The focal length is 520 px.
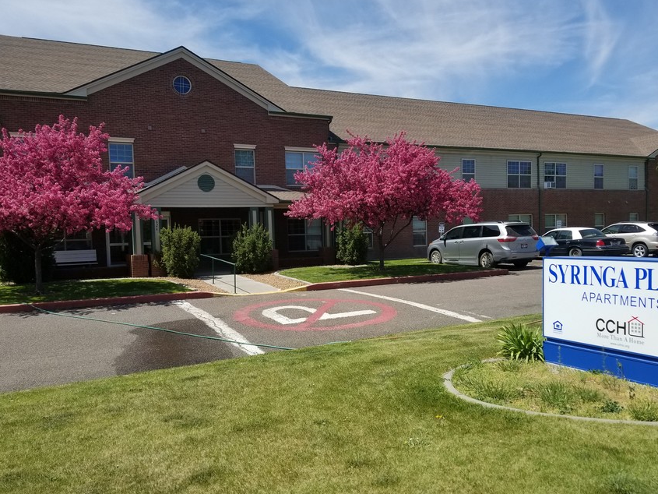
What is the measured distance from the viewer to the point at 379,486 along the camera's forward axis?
11.2 ft

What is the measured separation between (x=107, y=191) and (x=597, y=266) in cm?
1194

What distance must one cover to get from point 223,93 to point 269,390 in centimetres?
1906

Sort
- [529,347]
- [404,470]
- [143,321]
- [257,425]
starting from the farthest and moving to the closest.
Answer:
[143,321], [529,347], [257,425], [404,470]

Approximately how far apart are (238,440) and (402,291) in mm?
10835

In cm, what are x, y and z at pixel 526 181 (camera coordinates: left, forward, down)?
(-1174, 3110, -387)

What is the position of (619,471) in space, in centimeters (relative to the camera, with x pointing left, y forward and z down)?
(-189, 337, 145)

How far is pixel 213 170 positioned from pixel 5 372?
44.4 feet

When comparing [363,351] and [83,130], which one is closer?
[363,351]

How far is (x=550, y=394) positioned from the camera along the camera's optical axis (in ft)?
15.9

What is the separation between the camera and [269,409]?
5007 millimetres

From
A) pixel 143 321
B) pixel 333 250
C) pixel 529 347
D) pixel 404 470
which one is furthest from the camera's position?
pixel 333 250

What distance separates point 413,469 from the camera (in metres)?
3.62

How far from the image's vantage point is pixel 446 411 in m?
4.65

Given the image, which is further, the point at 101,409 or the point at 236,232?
the point at 236,232

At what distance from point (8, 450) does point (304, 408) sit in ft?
8.16

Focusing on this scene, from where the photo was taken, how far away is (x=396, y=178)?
56.0 ft

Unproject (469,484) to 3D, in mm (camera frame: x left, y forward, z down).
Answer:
(-906, 3361, 1531)

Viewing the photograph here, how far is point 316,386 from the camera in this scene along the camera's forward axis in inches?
222

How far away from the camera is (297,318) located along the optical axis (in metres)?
10.7

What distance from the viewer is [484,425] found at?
4.28m

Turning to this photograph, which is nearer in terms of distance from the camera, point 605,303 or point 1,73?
point 605,303

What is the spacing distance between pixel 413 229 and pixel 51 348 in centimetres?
2124
